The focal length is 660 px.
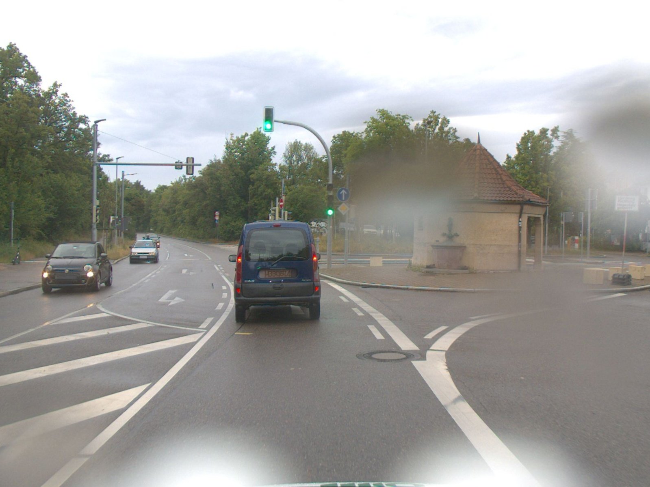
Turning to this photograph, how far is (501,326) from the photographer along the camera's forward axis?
38.9 feet

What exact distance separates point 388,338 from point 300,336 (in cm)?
144

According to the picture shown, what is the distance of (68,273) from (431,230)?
13.1 metres

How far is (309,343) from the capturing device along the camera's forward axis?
9.74m

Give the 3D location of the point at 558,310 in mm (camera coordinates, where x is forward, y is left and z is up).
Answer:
(14828, -5325, -1458)

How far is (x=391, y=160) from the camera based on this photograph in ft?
182

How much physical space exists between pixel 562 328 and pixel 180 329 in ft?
22.4

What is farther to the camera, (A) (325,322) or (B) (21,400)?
(A) (325,322)

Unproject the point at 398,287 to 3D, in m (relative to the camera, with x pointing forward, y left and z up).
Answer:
(19.95, -2.24, -1.27)

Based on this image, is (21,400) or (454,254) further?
(454,254)

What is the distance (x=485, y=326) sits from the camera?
38.3 feet

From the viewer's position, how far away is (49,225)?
62119 millimetres

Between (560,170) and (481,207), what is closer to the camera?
(481,207)

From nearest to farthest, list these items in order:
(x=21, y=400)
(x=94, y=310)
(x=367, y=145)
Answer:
1. (x=21, y=400)
2. (x=94, y=310)
3. (x=367, y=145)

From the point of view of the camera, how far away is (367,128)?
59.1 metres

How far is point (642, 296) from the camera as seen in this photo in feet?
60.7

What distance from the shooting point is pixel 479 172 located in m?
25.4

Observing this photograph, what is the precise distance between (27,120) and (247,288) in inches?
2288

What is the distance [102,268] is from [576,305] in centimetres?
1403

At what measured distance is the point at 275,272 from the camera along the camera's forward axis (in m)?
11.5

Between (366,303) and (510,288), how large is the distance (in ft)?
17.9

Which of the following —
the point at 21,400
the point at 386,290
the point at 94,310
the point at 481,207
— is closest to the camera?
the point at 21,400

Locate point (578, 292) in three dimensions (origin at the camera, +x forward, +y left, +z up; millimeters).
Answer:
(19024, -7412, -1363)
